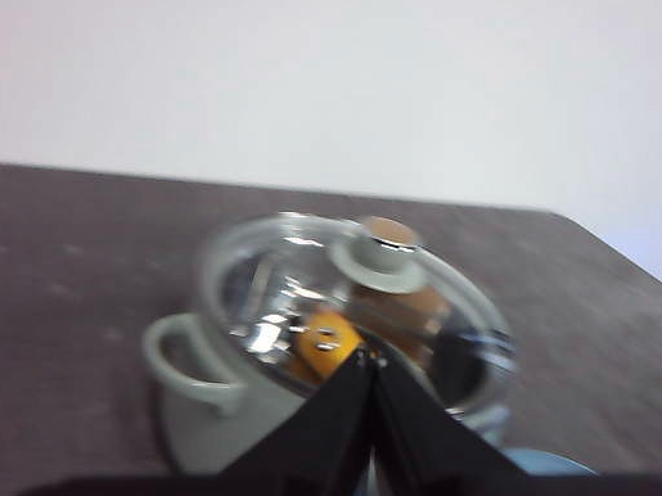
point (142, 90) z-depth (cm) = 76.1
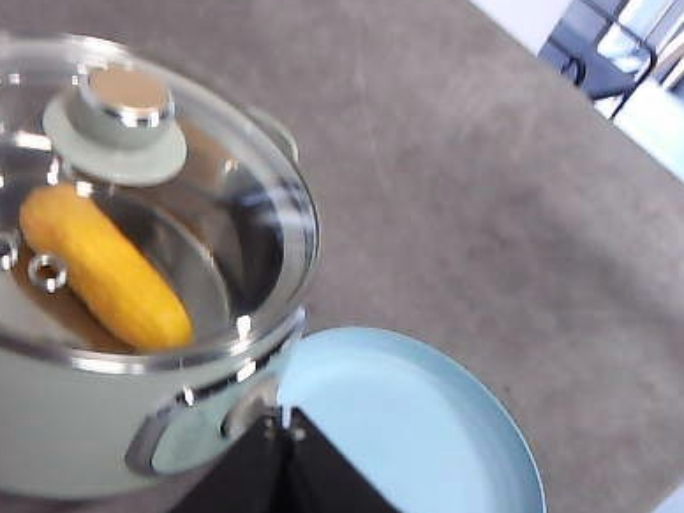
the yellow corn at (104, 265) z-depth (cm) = 44.1
